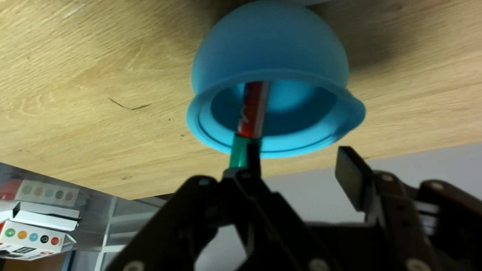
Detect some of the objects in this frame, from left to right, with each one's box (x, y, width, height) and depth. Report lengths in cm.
white cardboard box: [0, 221, 76, 39], 71.2 cm
white cardboard box: [0, 201, 79, 30], 76.1 cm
blue bowl: [187, 1, 178, 157], 18.3 cm

